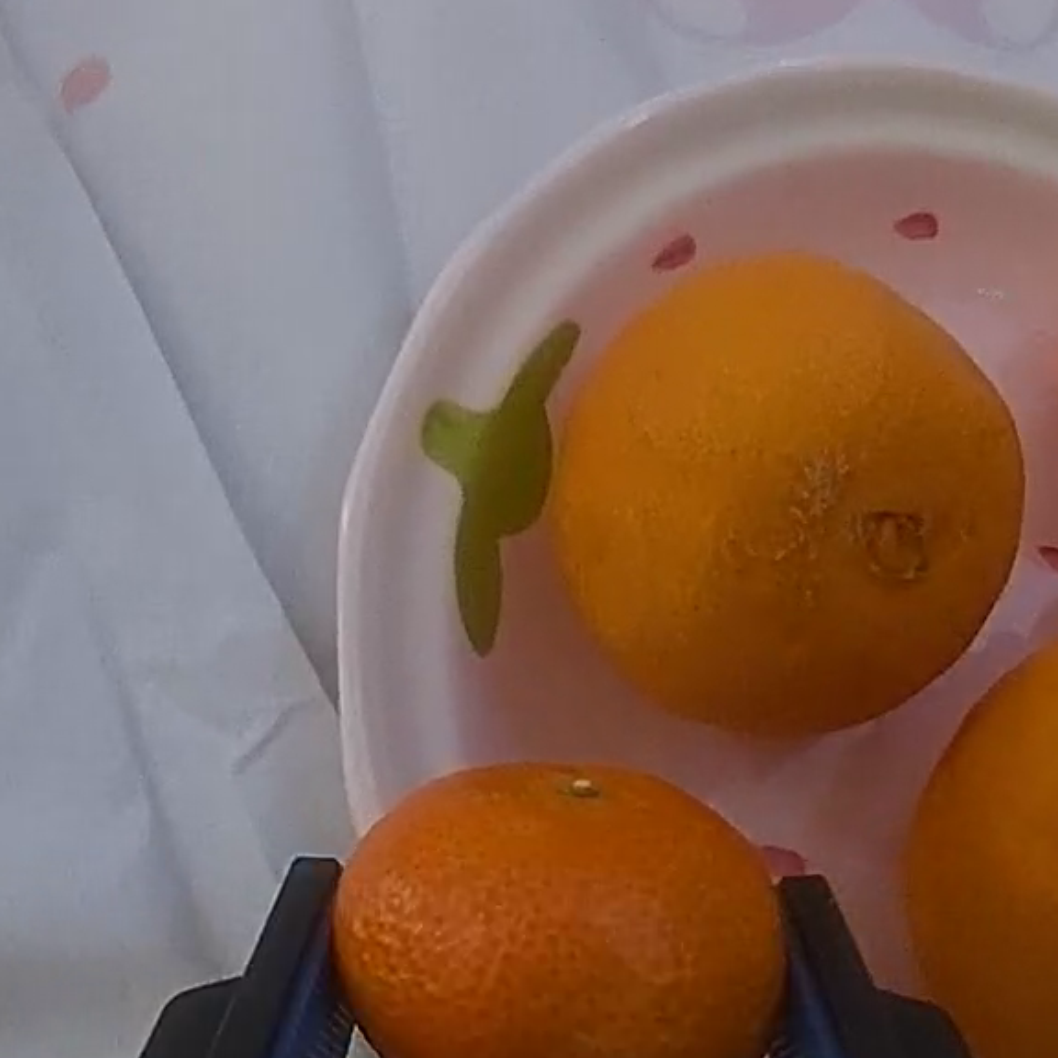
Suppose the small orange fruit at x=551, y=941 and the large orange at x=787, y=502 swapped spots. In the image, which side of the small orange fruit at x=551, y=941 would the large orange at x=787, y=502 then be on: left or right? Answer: left
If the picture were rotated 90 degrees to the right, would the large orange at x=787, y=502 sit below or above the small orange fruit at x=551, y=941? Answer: below
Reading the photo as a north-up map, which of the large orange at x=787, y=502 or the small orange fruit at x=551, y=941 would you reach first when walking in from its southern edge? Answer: the small orange fruit
